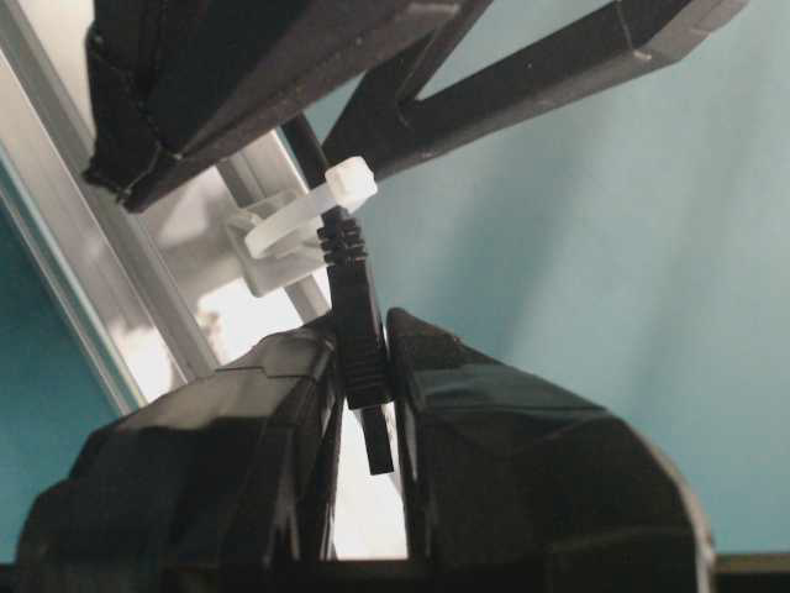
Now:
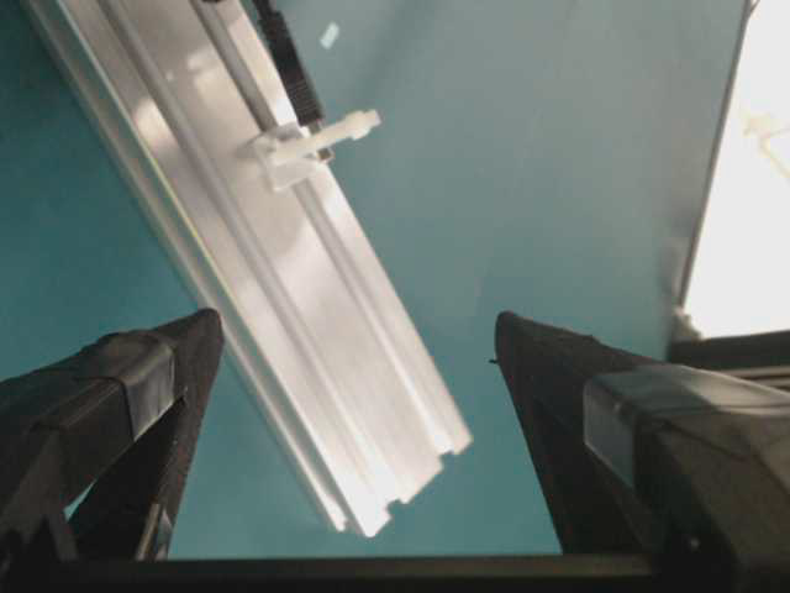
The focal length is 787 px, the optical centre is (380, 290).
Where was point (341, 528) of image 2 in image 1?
out of view
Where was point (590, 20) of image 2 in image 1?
out of view
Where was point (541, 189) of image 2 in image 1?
out of view
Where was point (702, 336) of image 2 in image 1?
out of view
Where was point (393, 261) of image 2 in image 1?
out of view
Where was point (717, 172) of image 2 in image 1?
out of view
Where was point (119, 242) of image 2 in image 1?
out of view
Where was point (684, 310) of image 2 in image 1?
out of view
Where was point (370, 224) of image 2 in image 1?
out of view
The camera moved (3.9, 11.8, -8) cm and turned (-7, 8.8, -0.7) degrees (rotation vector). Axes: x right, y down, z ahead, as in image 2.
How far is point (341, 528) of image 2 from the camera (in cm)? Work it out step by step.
In image 1: out of view, so can't triangulate
Depth: about 28.7 cm
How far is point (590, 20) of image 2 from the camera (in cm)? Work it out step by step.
In image 1: out of view, so can't triangulate
Depth: about 43.0 cm
